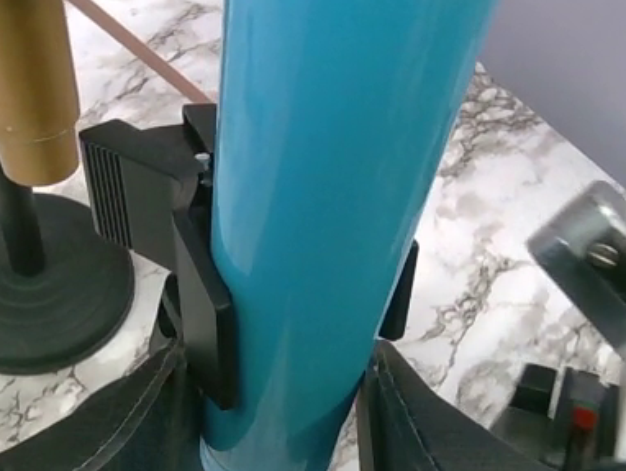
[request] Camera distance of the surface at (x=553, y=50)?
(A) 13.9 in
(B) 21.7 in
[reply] (B) 21.7 in
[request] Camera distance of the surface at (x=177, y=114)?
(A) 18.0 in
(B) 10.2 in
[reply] (A) 18.0 in
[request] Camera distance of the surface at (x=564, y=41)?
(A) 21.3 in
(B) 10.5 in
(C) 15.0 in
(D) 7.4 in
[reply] (A) 21.3 in
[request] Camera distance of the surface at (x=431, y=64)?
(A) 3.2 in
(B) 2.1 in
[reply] (A) 3.2 in
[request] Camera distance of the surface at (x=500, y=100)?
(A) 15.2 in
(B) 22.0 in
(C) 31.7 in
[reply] (B) 22.0 in
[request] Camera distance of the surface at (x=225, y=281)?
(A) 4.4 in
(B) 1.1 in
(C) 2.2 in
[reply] (A) 4.4 in
